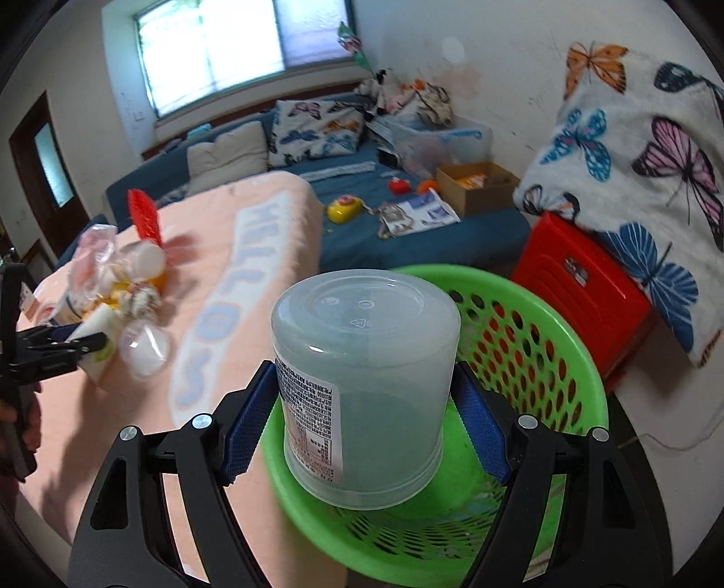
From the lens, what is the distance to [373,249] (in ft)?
2.636

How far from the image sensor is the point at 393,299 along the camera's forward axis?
0.102 metres

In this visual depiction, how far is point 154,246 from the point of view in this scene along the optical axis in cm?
25.2

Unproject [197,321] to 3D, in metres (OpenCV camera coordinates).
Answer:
(-0.178, 0.031, 0.256)

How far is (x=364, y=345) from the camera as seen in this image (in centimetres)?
8.0

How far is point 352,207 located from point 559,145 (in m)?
0.687

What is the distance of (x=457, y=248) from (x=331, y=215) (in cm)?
44.2

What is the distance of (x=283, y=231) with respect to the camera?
359 millimetres

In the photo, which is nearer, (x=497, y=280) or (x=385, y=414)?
(x=385, y=414)

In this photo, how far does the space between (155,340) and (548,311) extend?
40.2cm

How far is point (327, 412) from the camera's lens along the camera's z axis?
0.278 feet

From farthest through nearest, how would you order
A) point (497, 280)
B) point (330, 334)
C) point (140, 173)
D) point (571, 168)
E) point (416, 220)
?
point (140, 173), point (416, 220), point (571, 168), point (497, 280), point (330, 334)

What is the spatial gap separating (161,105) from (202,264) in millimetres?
2848

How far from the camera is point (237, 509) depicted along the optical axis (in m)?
0.127

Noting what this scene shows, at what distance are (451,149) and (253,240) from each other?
34.14 inches

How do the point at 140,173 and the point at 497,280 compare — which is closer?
the point at 497,280

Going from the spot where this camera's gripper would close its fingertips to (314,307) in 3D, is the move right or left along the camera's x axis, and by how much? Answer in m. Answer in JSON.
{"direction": "left", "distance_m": 0.019}

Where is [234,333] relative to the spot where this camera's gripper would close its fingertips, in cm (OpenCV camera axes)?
(-12.3, 0.2, 11.1)

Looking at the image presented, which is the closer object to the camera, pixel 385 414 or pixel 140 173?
pixel 385 414

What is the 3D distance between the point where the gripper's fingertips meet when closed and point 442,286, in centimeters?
16.8

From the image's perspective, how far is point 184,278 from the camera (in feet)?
1.024

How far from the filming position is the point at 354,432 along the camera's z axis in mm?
86

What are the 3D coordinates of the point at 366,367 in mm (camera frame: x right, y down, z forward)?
(0, 22, 78)

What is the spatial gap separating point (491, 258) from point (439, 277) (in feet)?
2.053

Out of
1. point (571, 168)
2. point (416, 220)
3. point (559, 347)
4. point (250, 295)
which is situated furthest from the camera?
point (416, 220)

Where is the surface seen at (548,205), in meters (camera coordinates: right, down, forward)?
(0.351, -0.166, 0.431)

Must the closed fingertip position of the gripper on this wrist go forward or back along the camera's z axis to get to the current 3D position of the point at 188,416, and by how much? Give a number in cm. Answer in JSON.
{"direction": "forward", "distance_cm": 5.0}
